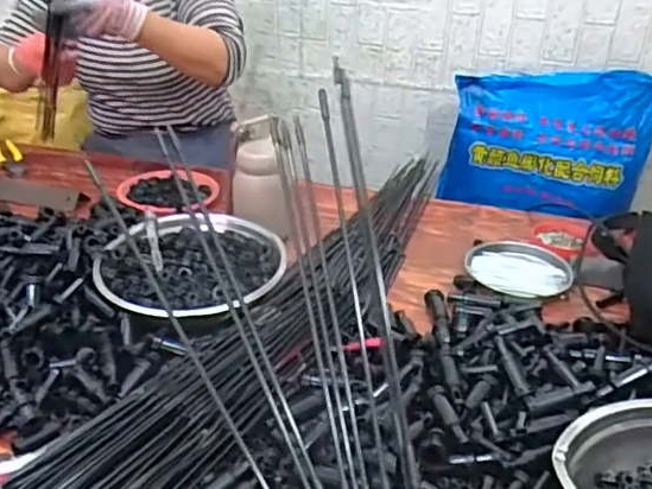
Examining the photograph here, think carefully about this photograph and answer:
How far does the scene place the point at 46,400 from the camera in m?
0.659

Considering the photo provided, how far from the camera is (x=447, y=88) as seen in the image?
6.488 ft

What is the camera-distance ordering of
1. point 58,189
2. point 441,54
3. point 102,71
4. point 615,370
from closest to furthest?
point 615,370 < point 58,189 < point 102,71 < point 441,54

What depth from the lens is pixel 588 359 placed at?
71.8 cm

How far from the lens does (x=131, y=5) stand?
3.587ft

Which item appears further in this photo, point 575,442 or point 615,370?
point 615,370

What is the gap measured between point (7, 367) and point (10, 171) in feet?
2.144

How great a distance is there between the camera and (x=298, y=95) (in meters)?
2.155

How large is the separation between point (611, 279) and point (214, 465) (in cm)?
59.0

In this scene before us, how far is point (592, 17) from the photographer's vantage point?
1.785 meters

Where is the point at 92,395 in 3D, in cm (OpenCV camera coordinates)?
(-23.2, 15.0, 66.7)

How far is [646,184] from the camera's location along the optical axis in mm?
1948

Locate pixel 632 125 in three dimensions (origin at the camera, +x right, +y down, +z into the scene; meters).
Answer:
(0.754, -0.294, 1.706)

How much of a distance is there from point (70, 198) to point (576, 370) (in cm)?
82.7

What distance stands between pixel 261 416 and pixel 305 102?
1.620 metres

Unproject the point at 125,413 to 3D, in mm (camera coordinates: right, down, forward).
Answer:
(-182, 153, 610)

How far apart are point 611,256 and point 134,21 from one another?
2.698 ft

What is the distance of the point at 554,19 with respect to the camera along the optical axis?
1.806 meters

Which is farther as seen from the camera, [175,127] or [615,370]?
[175,127]

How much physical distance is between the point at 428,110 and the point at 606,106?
1.678ft

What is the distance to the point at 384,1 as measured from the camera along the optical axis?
1.927 meters

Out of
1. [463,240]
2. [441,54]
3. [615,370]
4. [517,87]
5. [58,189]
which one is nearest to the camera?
[615,370]

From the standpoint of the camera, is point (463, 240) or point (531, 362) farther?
point (463, 240)
